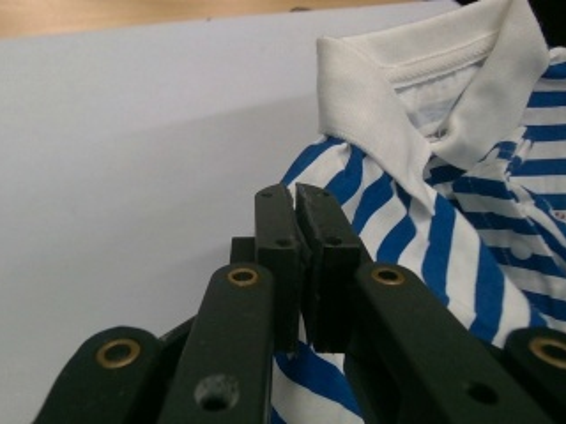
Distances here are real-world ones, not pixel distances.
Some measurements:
Operator: What's the distance between the spot at pixel (494, 80) and the spot at pixel (13, 204)?
Robot: about 0.243 m
Operator: What's the distance between the spot at pixel (282, 287) and the spot at pixel (27, 216)?
Robot: about 0.155 m
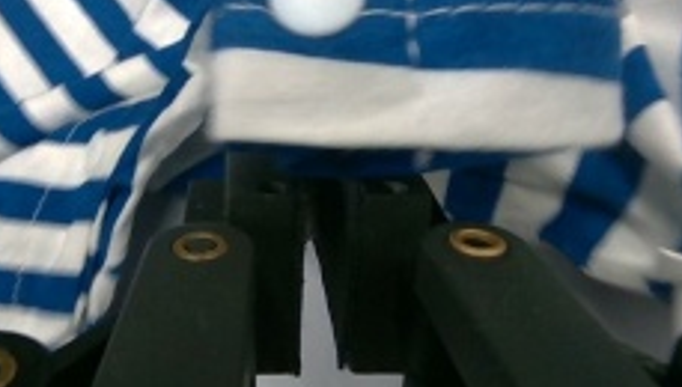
Operator: What's the distance between the spot at pixel (40, 43) and the spot at pixel (180, 168)?
Robot: about 0.063 m
Operator: What's the distance between the spot at pixel (236, 46) and the spot at pixel (343, 254)?
Robot: about 0.030 m
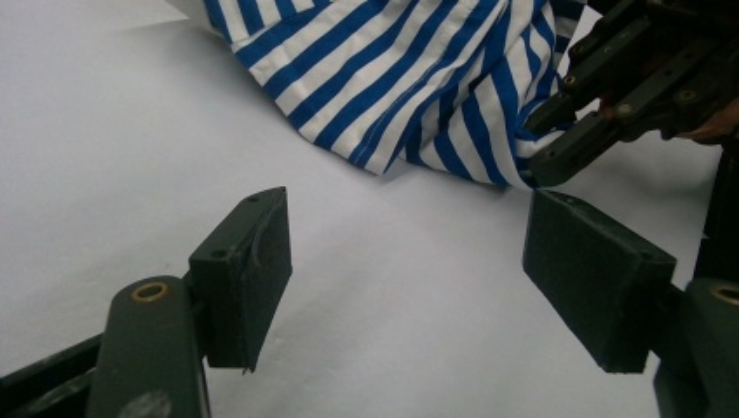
Operator: What's the distance between the spot at pixel (434, 364) and the spot at pixel (225, 61)?
Robot: about 0.188 m
Operator: What's the distance between the spot at pixel (345, 262) and the spot at pixel (607, 98)?
Robot: about 0.168 m
